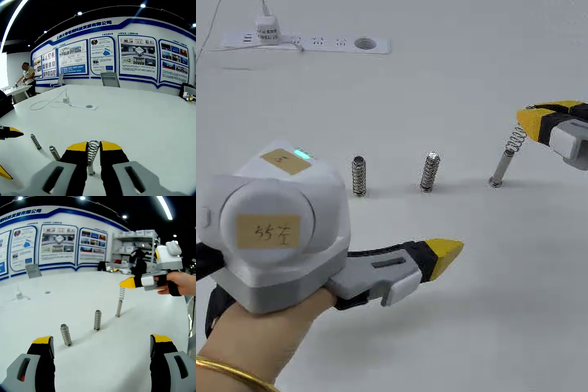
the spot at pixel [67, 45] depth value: 226 centimeters.
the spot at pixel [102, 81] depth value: 138 centimeters.
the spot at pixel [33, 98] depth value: 67 centimeters.
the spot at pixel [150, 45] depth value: 145 centimeters.
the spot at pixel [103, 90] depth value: 84 centimeters.
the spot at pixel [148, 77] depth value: 176 centimeters.
